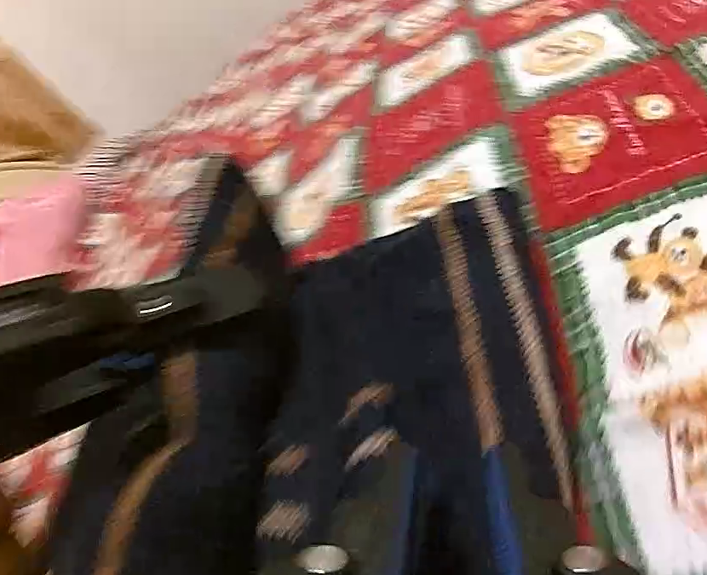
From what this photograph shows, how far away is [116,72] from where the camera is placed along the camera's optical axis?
162.5 cm

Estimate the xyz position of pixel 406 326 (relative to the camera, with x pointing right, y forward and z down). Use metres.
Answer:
(0.019, 0.189, 0.014)

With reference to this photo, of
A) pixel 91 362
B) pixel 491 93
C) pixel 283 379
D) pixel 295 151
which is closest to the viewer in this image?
pixel 91 362

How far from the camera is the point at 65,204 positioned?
1058mm

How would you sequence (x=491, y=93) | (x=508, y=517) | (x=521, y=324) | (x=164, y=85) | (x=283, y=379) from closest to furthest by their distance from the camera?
(x=508, y=517) < (x=521, y=324) < (x=283, y=379) < (x=491, y=93) < (x=164, y=85)

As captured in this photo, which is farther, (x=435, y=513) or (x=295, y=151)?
(x=295, y=151)

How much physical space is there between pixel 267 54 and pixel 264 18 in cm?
82.3

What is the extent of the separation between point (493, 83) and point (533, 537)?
0.280 m

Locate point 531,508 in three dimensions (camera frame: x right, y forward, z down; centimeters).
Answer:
(3.2, 8.5, 4.0)

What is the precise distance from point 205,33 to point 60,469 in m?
1.604

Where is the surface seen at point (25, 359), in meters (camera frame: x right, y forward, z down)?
(-0.084, 0.112, 0.016)

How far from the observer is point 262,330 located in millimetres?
195

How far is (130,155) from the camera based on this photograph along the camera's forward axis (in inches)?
50.17

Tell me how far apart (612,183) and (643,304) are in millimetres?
60

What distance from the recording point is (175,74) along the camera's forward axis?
167.3cm

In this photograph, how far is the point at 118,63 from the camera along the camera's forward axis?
1.607 meters

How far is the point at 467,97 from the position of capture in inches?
11.96

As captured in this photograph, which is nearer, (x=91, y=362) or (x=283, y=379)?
(x=91, y=362)

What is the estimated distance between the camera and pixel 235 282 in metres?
0.177

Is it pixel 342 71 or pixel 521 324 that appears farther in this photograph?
pixel 342 71

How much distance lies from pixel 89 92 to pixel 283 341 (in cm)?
187.1

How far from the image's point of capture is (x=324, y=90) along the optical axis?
1.720 ft

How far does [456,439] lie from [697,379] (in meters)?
0.076
